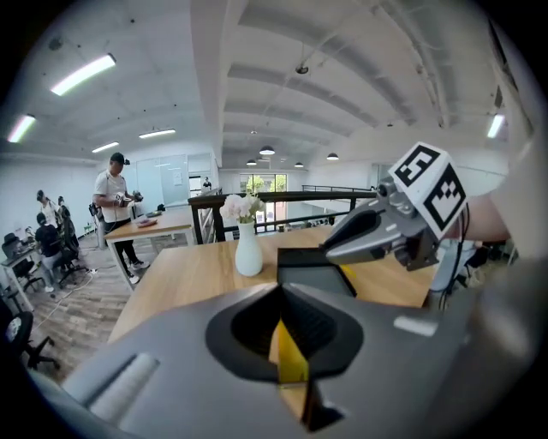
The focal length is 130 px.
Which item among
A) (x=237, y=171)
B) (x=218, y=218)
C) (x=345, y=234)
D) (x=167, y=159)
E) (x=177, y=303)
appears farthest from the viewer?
(x=237, y=171)

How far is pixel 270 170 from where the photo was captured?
21.256 ft

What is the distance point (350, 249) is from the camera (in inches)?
5.84

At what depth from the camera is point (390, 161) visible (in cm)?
396.2

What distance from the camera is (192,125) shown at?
3590 mm

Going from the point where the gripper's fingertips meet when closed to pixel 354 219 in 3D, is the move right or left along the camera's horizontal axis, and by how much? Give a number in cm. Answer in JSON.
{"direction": "right", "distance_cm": 11.0}

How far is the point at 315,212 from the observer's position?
8.51 metres

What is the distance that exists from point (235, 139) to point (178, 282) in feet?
21.41

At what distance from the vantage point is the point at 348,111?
10.394ft

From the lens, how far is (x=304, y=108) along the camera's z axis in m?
3.58

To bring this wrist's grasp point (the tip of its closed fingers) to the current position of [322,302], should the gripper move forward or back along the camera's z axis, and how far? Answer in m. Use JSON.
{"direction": "back", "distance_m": 0.043}

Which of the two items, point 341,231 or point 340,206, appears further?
point 340,206

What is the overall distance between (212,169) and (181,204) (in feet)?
9.45

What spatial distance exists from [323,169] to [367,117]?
3.55 metres

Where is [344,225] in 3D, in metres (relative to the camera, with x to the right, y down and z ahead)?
(0.103, 0.010, 0.185)

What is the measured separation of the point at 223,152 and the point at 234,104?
3.10 m

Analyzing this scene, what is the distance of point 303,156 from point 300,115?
2872 millimetres

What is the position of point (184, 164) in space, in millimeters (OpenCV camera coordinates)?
(-3453, -2035, 4022)

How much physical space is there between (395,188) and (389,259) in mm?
602

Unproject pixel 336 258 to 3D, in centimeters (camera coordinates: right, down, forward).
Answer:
(8.1, 5.5, 16.4)

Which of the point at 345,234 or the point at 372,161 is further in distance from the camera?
the point at 372,161

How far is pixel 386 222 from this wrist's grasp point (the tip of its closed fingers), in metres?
0.14

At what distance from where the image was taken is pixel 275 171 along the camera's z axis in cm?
656.6

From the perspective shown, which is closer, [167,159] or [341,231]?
[341,231]

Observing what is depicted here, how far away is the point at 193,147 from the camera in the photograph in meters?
4.00

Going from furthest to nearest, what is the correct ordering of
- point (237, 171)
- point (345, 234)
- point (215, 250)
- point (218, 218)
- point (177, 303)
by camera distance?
point (237, 171)
point (218, 218)
point (215, 250)
point (177, 303)
point (345, 234)

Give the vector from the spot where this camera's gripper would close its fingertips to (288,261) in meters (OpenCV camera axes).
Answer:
(0.030, 0.092, 0.319)
